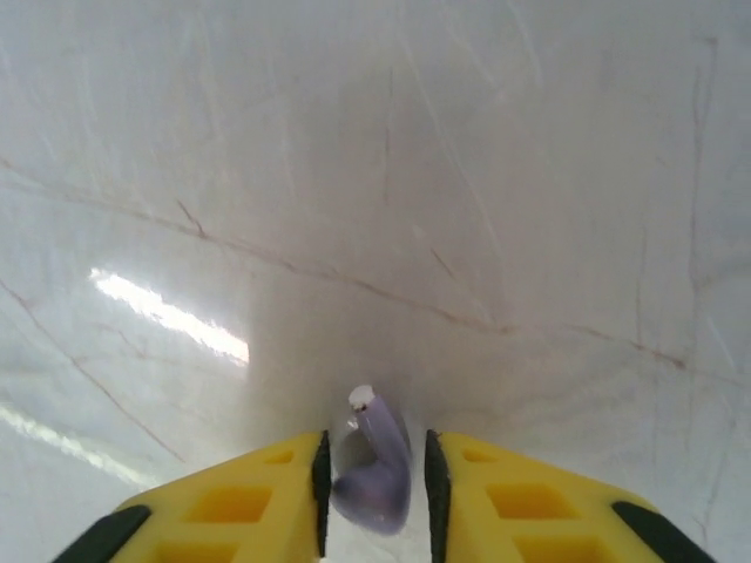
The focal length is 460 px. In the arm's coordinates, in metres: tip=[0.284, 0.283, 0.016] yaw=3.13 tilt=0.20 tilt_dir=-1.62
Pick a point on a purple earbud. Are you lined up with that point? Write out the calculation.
Purple earbud: at (371, 493)
Going straight down, the gripper lands at: (377, 456)
Error right in the picture ≈ -0.001 m
Error up in the picture ≈ -0.007 m
Picture right, in the arm's axes = (cos(yaw), sin(yaw)) = (cos(3.13), sin(3.13)) = (-1.000, 0.012)
Picture up, in the arm's axes = (-sin(yaw), cos(yaw)) = (-0.012, -1.000)
Move = error right × picture right + error up × picture up = -0.001 × (-1.000, 0.012) + (-0.007) × (-0.012, -1.000) = (0.001, 0.007) m
Target = tip + move = (0.284, 0.283) + (0.001, 0.007) = (0.285, 0.290) m
Distance to move = √(0.001² + 0.007²) = 0.007 m
Lined up (within 0.02 m)? 0.007 < 0.02, so yes
